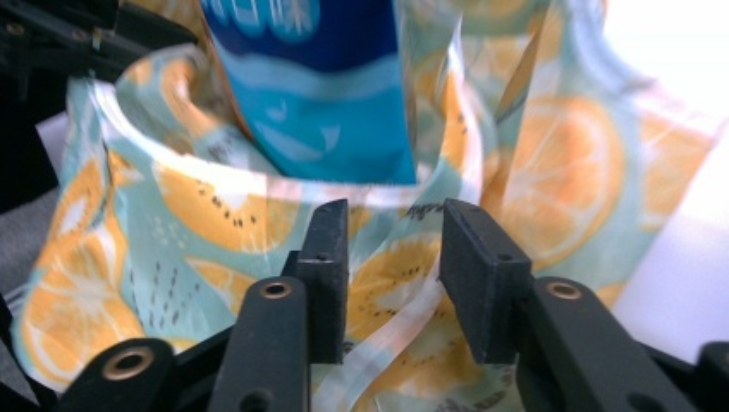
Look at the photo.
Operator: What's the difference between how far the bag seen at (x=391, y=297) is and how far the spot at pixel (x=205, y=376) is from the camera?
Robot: 6.1 centimeters
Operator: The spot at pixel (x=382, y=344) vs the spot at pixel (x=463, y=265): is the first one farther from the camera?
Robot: yes
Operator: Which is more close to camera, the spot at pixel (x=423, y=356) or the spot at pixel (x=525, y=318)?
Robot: the spot at pixel (x=525, y=318)
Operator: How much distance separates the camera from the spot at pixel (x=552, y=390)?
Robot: 6.1 centimeters
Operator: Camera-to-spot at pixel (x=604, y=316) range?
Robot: 6.1 centimeters
